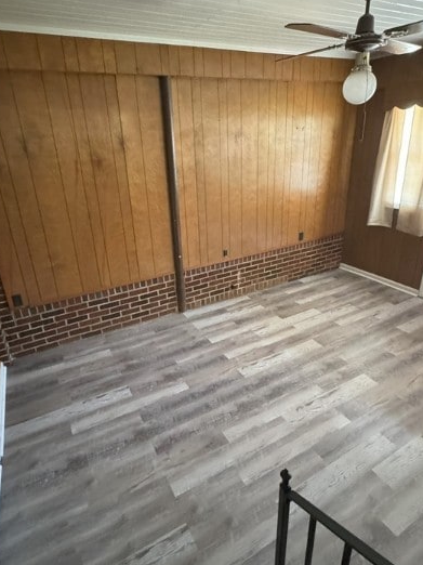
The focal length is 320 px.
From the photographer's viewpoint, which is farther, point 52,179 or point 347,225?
point 347,225

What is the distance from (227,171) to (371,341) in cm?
234

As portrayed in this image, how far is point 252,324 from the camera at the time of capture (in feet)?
11.9

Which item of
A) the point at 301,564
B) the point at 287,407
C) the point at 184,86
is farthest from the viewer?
the point at 184,86

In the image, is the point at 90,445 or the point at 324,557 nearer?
the point at 324,557

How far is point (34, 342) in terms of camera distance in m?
3.20

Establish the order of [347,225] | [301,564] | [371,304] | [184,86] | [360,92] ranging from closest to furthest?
[301,564] < [360,92] < [184,86] < [371,304] < [347,225]

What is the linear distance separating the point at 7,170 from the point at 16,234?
1.79ft

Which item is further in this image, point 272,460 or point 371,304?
point 371,304

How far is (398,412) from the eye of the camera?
2468 mm

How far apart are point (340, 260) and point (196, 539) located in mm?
4131

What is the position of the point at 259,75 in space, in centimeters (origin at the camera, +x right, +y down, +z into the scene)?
(51, -223, 334)

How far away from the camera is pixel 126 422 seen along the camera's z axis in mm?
2461

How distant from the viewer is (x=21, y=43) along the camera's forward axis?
237cm

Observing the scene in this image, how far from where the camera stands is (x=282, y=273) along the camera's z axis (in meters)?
4.52

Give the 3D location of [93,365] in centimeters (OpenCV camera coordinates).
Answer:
(-110, 75, 306)

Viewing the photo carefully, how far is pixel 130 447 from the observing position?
89.5 inches

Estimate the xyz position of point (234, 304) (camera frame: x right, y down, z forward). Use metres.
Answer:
(0.28, 0.26, 4.05)

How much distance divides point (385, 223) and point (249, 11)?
9.84 feet

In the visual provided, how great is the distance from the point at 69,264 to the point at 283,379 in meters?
2.25

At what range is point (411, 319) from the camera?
360cm

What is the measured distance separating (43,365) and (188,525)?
1.97 meters

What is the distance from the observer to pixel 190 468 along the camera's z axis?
213 cm
